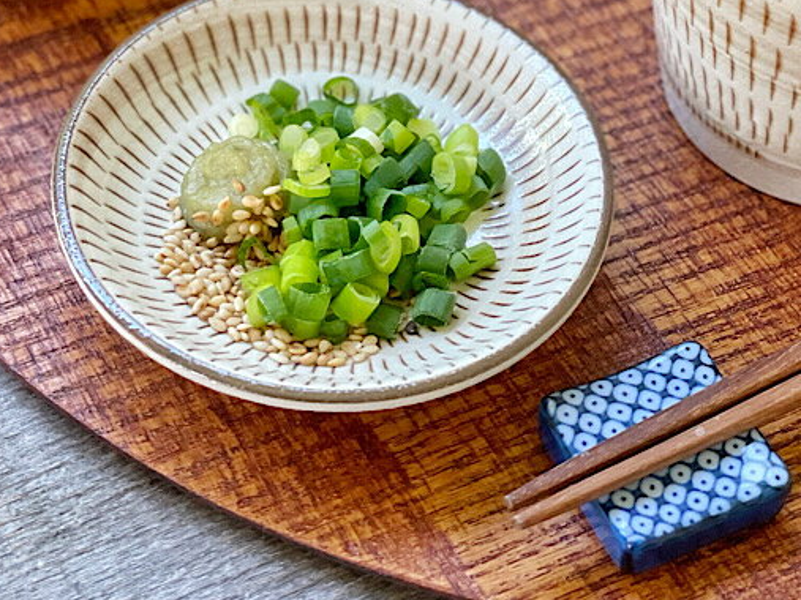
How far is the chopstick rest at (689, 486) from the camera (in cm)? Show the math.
Opposite edges: (584, 515), (769, 442)
Physical span: about 3.5 cm
Span in the image = sqrt((769 - 584)^2 + (515 - 442)^2) = 199 px
Focal length: about 2320 px
Depth = focal length * physical span / span in the image = 2320 * 3.5 / 199 = 40.8 cm
